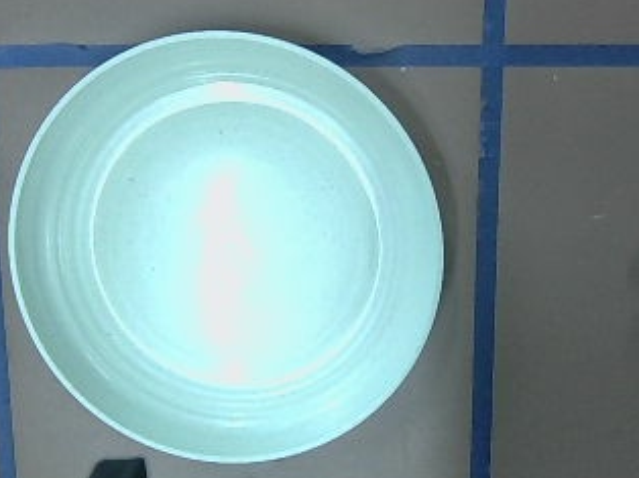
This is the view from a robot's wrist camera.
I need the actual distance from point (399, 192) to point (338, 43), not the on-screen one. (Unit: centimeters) The Euclidean distance from point (399, 192) to point (338, 43) measures 7.2 centimeters.
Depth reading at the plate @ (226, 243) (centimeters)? The camera is separated from the plate @ (226, 243) by 44.5 centimeters.
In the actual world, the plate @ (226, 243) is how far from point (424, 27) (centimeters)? The distance separating the plate @ (226, 243) and point (424, 27) is roughly 13.3 centimeters.
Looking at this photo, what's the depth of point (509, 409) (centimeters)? The distance from the camera to point (509, 409) is 45.1 centimeters.
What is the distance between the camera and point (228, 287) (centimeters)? Point (228, 287) has a depth from the camera of 44.8 centimeters.
